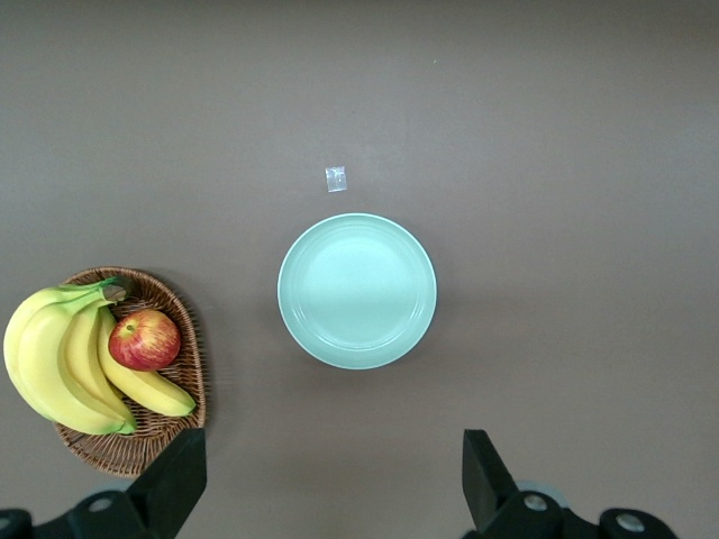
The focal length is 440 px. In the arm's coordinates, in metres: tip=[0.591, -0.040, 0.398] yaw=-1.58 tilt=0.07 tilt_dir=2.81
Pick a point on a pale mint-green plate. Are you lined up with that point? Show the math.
Pale mint-green plate: pixel (357, 291)
Going straight down, the gripper lands at: (362, 275)
Error right in the picture ≈ -0.006 m
Error up in the picture ≈ -0.020 m
Picture right, in the arm's axes = (cos(yaw), sin(yaw)) = (cos(-1.58), sin(-1.58)) = (-0.009, -1.000)
Picture up, in the arm's axes = (-sin(yaw), cos(yaw)) = (1.000, -0.009)
Move = error right × picture right + error up × picture up = -0.006 × (-0.009, -1.000) + (-0.020) × (1.000, -0.009) = (-0.020, 0.006) m
Goal = tip + move = (0.591, -0.040) + (-0.020, 0.006) = (0.571, -0.034) m
Distance to move = √((-0.020)² + 0.006²) = 0.021 m
Lined up (within 0.02 m)? 0.021 ≥ 0.02, so no
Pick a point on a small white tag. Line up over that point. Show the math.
Small white tag: pixel (335, 179)
Going straight down, the gripper lands at: (362, 275)
Error right in the picture ≈ -0.032 m
Error up in the picture ≈ 0.122 m
Picture right, in the arm's axes = (cos(yaw), sin(yaw)) = (cos(-1.58), sin(-1.58)) = (-0.009, -1.000)
Picture up, in the arm's axes = (-sin(yaw), cos(yaw)) = (1.000, -0.009)
Move = error right × picture right + error up × picture up = -0.032 × (-0.009, -1.000) + 0.122 × (1.000, -0.009) = (0.122, 0.031) m
Goal = tip + move = (0.591, -0.040) + (0.122, 0.031) = (0.713, -0.009) m
Distance to move = √(0.122² + 0.031²) = 0.126 m
Lined up before moving (within 0.02 m)? 0.126 ≥ 0.02, so no
